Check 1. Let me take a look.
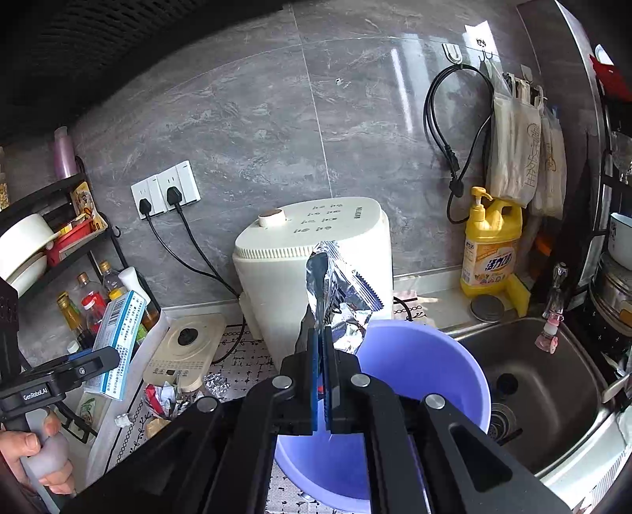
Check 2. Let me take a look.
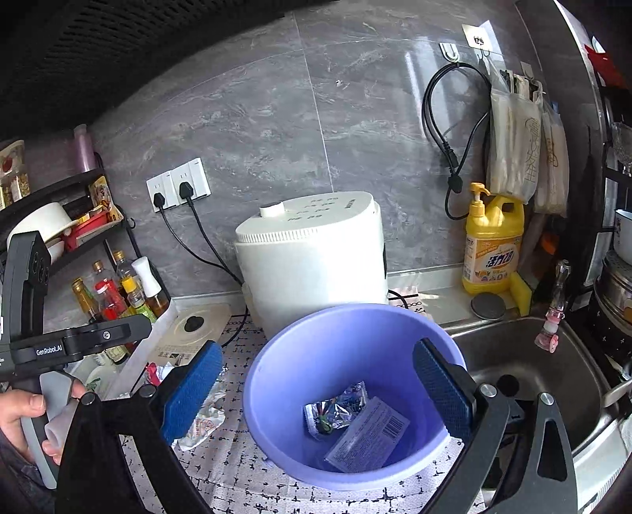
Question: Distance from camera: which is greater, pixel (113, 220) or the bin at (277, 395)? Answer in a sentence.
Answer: Pixel (113, 220) is more distant.

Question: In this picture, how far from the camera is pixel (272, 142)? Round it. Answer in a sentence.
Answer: It's roughly 42 cm from the lens.

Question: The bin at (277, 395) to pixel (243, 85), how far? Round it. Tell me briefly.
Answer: 53 cm or so.

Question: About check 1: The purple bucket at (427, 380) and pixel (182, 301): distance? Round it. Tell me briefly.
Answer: approx 59 cm

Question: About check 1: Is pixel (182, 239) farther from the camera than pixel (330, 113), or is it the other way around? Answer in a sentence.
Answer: That's pixel (182, 239).

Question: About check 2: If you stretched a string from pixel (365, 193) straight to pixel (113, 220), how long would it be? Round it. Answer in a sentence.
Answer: It's about 65 cm.

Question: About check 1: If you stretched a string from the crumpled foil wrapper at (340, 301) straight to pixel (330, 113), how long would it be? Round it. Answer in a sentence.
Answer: That's roughly 37 cm.

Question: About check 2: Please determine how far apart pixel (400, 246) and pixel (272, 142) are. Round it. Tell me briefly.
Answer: Straight line: 34 cm.

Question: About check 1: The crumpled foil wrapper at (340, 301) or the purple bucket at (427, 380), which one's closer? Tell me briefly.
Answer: The crumpled foil wrapper, by the look of it.

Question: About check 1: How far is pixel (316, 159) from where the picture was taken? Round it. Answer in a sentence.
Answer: Its depth is about 41 cm.

